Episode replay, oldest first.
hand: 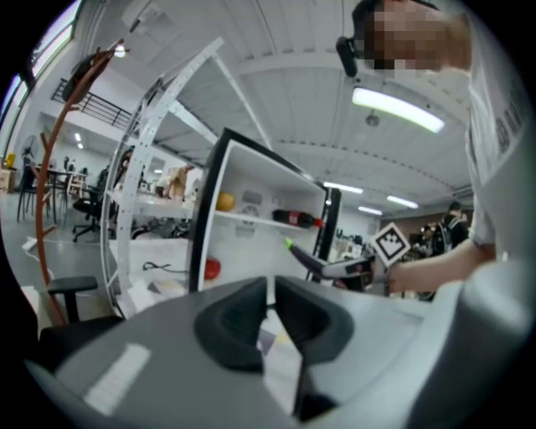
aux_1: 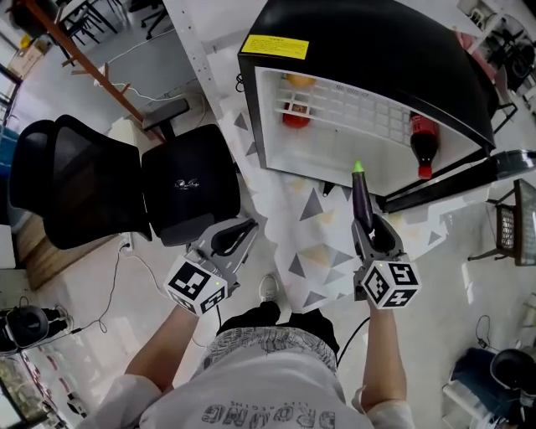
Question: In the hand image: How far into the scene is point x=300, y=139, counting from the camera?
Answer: about 98.2 in

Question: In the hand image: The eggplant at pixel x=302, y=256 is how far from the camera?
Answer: about 12.0 in

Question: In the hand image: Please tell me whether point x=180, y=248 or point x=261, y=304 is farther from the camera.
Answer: point x=180, y=248

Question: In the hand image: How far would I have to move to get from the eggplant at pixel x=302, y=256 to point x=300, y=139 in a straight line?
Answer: about 113.0 in

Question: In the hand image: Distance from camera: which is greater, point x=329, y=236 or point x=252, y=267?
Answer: point x=252, y=267

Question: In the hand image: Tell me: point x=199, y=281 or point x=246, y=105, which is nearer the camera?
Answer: point x=199, y=281

